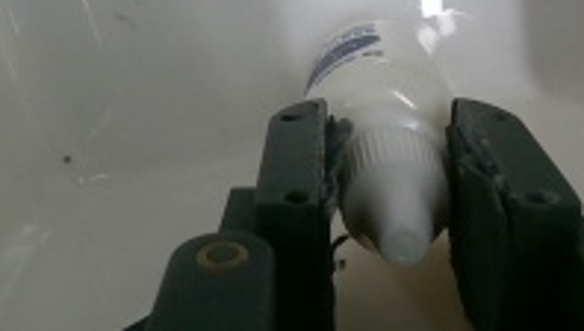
Compute the depth of the spot at (146, 72) in camera coordinates. In millimeters, please. Leave out the unit.
163
what depth is the spot at (281, 69) at
In millimeters, please. Leave out the unit.
164
Is the spot at (19, 110) nearer than 270 mm to the camera or not? Answer yes or no.
Yes
